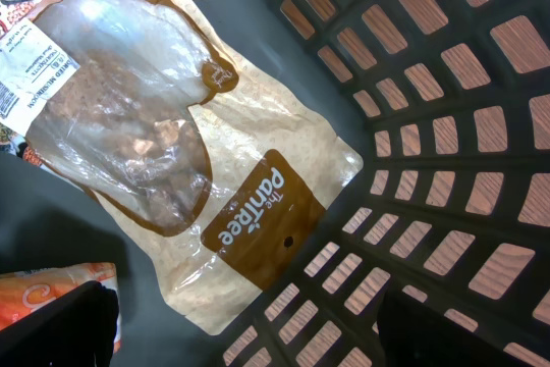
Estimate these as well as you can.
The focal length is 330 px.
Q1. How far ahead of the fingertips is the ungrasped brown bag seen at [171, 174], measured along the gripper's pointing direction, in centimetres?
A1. 9.4

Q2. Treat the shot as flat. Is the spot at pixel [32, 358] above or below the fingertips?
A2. below

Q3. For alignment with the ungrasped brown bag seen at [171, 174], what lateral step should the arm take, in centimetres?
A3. 3.8 to the left

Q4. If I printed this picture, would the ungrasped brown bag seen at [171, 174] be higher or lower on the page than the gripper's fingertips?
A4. higher

